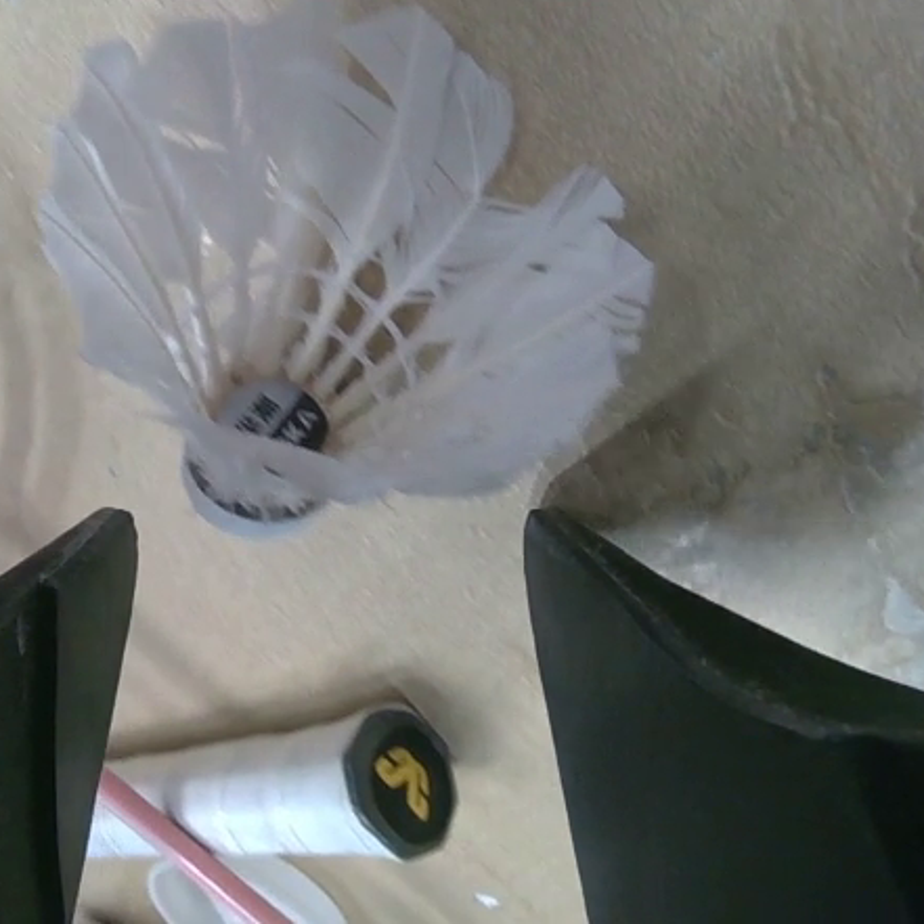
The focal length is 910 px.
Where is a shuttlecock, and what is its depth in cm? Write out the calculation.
Position in the image: (376, 325)
Edges: (294, 5), (399, 490)
Span in the image = √((399 - 294)² + (490 - 5)²) = 496 px
Physical span ≈ 7.2 cm
Distance from the camera = focal length · physical span / span in the image = 910 · 7.2 / 496 = 13.2 cm
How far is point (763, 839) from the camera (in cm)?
6.8
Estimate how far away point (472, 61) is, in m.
0.115
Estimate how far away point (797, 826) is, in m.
0.063
